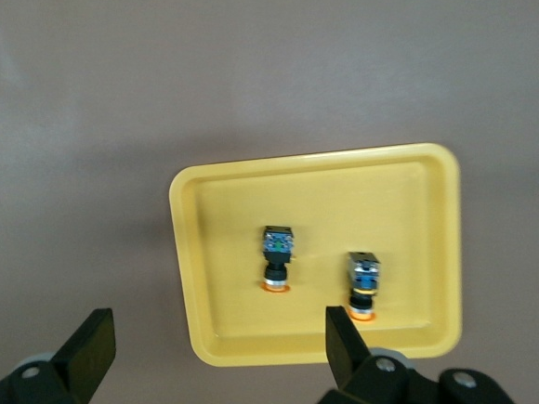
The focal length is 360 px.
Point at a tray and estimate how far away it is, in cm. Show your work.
Location: (223, 237)
Edges: (181, 273), (460, 247)
Size in pixels = √((460 - 181)² + (273 - 247)²) = 280 px
True size ≈ 33.4 cm
Depth = focal length · true size / size in pixels = 360 · 33.4 / 280 = 42.9 cm
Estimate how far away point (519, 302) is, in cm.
44.0
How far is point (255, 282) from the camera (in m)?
0.473
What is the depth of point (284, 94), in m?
0.428
